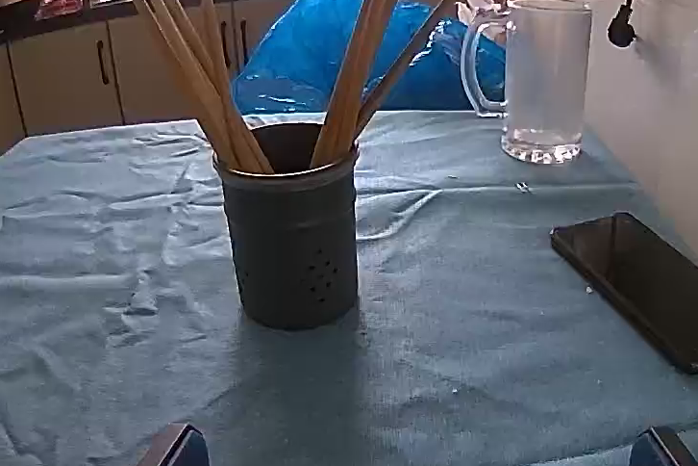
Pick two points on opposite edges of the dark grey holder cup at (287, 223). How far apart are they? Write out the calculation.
True size ≈ 12.6 cm
Endpoints: (287, 122), (287, 329)
Size in pixels = 329 − 122 = 207 px
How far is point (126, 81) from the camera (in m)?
1.468
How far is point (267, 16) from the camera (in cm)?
143.0
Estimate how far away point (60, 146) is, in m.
0.601
